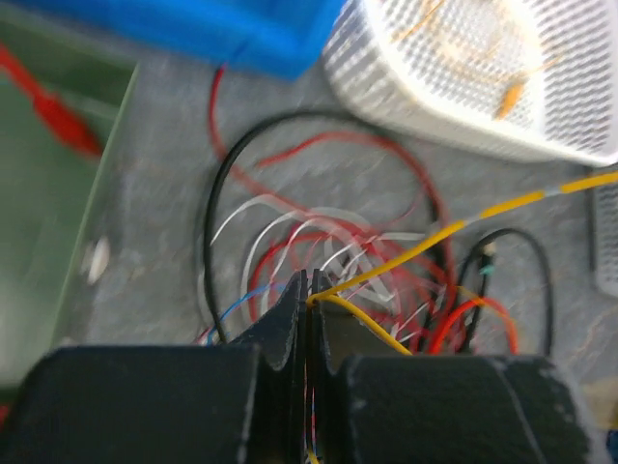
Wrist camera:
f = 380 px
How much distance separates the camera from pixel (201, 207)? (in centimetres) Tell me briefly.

The camera is 24.5 cm from pixel (201, 207).

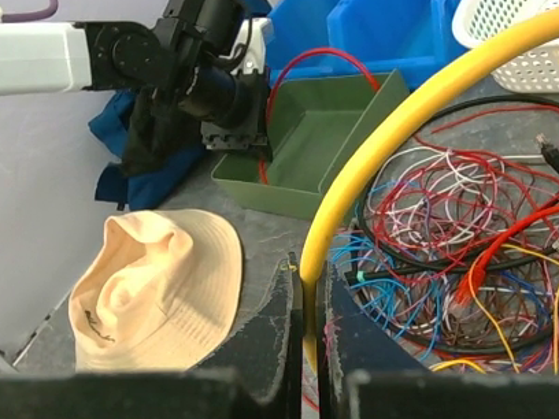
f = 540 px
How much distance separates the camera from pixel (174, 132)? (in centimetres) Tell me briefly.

The camera is 74.9 cm from pixel (174, 132).

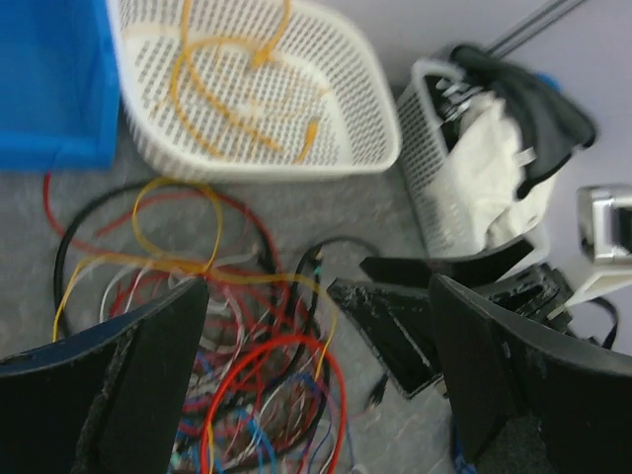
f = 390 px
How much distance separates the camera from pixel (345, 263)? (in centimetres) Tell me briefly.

The camera is 52.9 cm from pixel (345, 263).

